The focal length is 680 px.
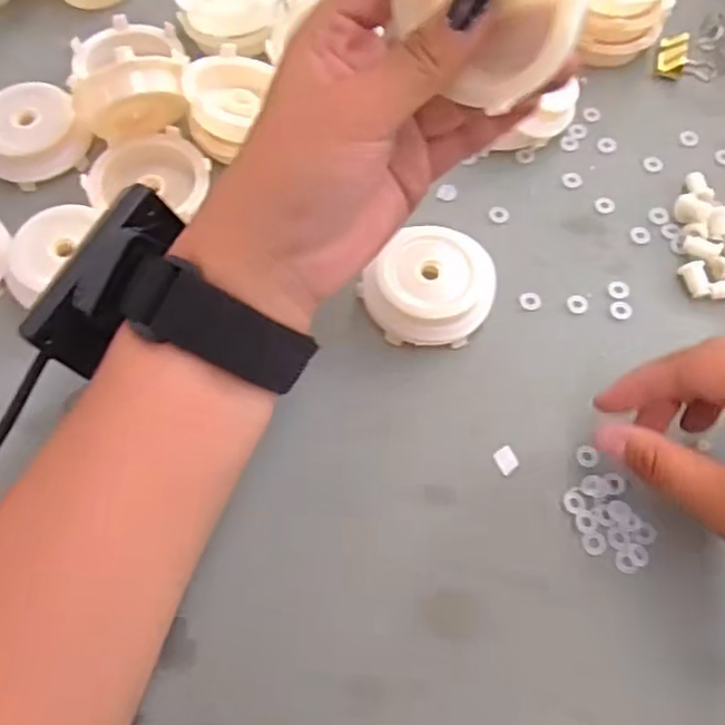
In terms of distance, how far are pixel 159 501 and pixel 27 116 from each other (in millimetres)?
238

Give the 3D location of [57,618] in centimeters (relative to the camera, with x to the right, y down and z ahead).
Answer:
(-9.0, 7.6, 19.4)

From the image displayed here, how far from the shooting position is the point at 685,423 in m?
0.285

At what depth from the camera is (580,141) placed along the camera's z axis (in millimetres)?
367

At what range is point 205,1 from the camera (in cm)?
36.6

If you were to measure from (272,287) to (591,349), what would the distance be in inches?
6.48

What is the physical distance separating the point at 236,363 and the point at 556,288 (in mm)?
173

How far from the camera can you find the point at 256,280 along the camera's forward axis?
21.8 centimetres

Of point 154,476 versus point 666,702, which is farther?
point 666,702

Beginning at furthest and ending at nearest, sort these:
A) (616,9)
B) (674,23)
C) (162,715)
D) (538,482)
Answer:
(674,23)
(616,9)
(538,482)
(162,715)

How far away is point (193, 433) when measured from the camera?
0.706 ft

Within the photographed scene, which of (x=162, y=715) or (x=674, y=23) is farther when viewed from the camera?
(x=674, y=23)

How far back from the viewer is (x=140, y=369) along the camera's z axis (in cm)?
21.1

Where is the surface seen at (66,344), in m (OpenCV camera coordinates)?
(-0.106, -0.006, 0.237)

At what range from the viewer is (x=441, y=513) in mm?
279

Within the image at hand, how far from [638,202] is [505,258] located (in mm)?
78

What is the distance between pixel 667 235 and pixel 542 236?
5.9 cm

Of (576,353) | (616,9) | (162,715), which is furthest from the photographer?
(616,9)

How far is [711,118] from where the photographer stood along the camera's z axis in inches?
14.83

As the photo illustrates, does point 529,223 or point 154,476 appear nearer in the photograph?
point 154,476

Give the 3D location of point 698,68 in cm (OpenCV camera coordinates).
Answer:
(18.5, -16.2, 39.1)

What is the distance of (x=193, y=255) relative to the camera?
0.214m

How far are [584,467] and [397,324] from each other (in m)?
0.099
